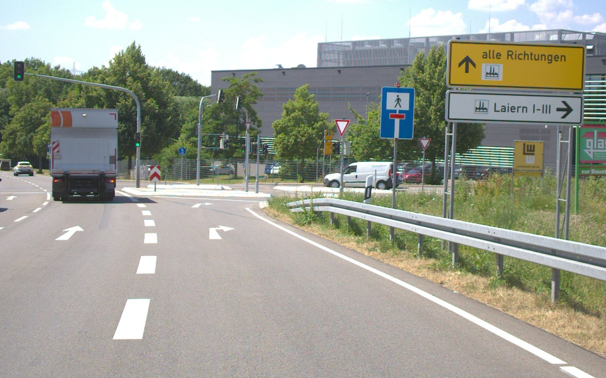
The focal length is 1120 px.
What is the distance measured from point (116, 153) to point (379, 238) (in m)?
22.7

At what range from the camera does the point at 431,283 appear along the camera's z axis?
1460cm

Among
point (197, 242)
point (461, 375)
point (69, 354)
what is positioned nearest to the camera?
point (461, 375)

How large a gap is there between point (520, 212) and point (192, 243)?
19625 millimetres

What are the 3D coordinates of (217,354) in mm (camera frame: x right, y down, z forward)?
(-689, 1331, 9080)

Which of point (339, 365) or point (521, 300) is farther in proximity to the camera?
point (521, 300)

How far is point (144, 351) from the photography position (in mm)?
9220

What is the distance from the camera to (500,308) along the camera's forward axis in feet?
39.4

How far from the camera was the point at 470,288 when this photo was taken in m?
13.7

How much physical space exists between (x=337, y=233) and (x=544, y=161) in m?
24.0

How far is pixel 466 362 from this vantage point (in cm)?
867

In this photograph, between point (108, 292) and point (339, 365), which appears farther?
point (108, 292)

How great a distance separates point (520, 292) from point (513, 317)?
6.52 feet

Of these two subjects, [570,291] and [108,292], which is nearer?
[570,291]

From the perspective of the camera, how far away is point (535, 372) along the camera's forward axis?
27.6 ft

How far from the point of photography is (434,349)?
9.46 metres

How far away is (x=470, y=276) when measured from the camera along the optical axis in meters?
15.1

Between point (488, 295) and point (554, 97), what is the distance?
6.09 m

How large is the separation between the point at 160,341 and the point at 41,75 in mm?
52032

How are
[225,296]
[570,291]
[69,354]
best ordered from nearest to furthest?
[69,354], [570,291], [225,296]

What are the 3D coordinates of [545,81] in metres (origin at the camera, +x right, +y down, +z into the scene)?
(3.88, -1.70, 17.95)

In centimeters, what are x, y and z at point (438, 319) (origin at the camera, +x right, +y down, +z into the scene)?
(135, 129, 1117)

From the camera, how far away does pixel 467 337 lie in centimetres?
1005
